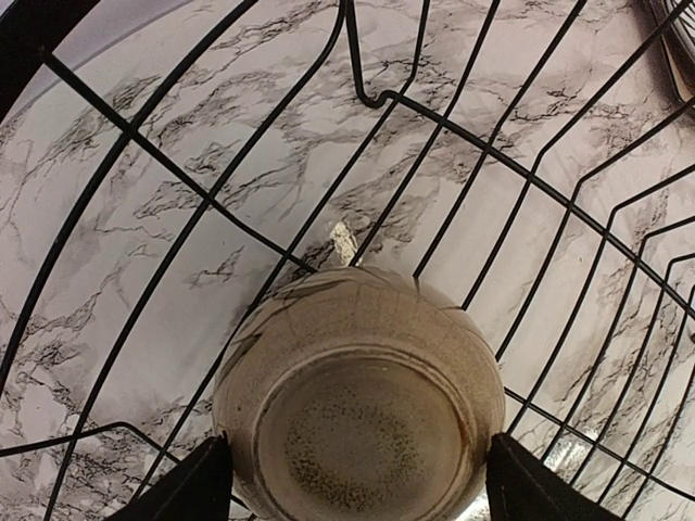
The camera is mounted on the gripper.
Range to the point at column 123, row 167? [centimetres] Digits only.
19.3

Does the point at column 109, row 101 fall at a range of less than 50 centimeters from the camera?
yes

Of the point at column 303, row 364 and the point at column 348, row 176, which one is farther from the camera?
point at column 348, row 176

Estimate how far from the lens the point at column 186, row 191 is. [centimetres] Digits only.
19.0

